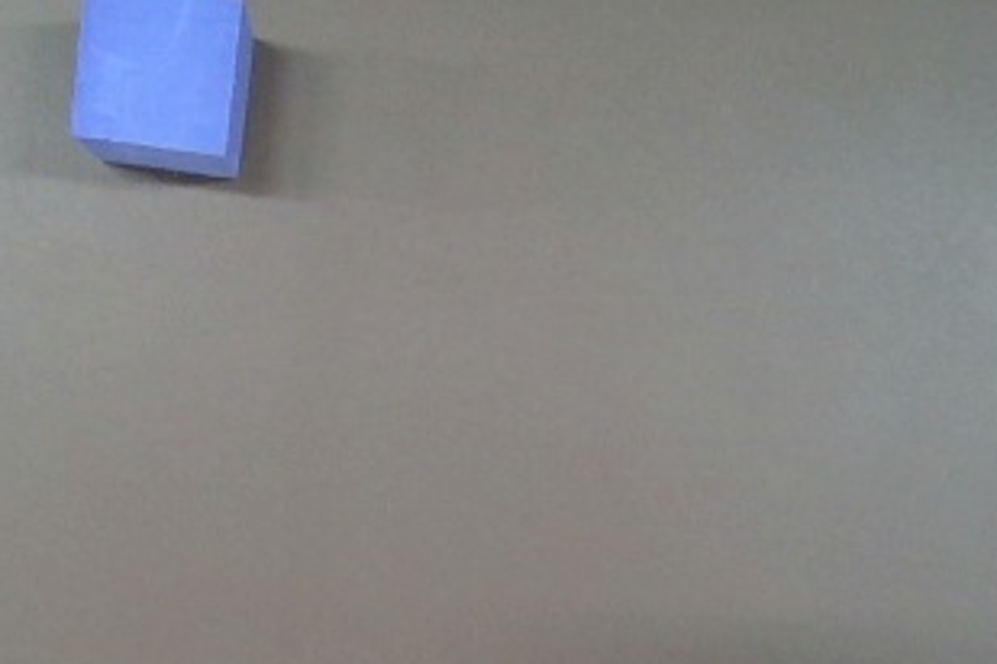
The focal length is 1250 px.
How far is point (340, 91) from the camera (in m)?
0.53
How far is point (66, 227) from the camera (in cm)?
53.4
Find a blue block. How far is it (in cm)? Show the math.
Pixel: (166, 49)
Opposite edges: (79, 67), (246, 87)
Apparent span = sqrt((246 - 79)^2 + (87 - 67)^2) = 168 px
True span ≈ 6.3 cm
Distance = focal length * true span / apparent span = 1250 * 6.3 / 168 = 46.9 cm
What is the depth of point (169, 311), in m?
0.54
